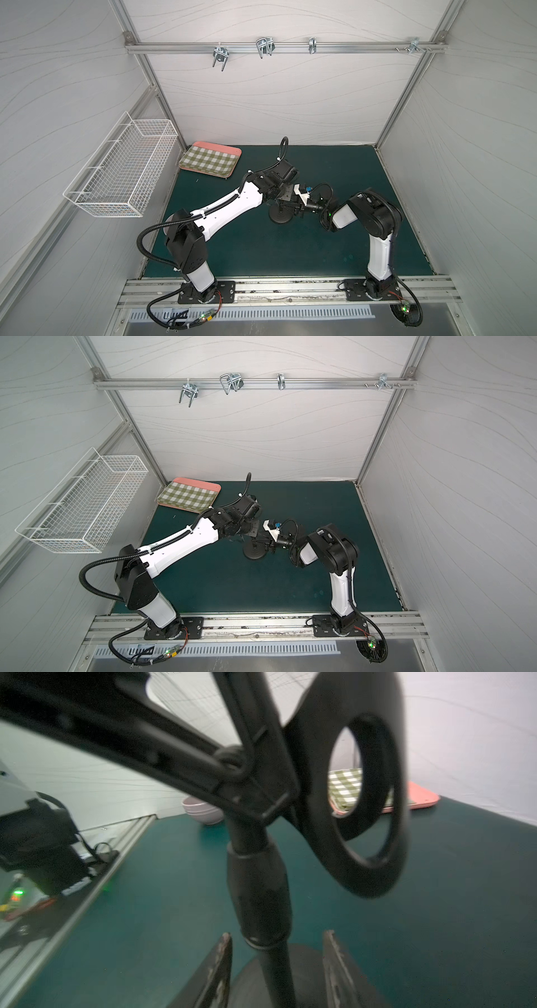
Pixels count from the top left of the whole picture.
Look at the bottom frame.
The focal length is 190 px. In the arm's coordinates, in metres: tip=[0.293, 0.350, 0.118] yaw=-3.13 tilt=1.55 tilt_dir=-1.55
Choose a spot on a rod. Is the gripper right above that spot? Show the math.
Rod: pixel (258, 887)
Where the gripper would land: (274, 943)
Offset right in the image ≈ -0.001 m
Offset up in the image ≈ -0.008 m, ignoring height (the point only appears above the landing spot because of the viewpoint)
Image right, in the arm's axes = (cos(yaw), sin(yaw)) = (cos(-3.13), sin(-3.13)) = (-1.000, -0.012)
Image up, in the arm's axes = (-sin(yaw), cos(yaw)) = (0.012, -1.000)
Move = offset right * image right + offset up * image up = -0.001 * (-1.000, -0.012) + (-0.008) * (0.012, -1.000) = (0.001, 0.008) m
Target = tip + move = (0.293, 0.350) + (0.001, 0.008) = (0.294, 0.358) m
Distance to move = sqrt(0.001^2 + 0.008^2) = 0.008 m
Lined up (within 0.02 m)? 0.008 < 0.02, so yes
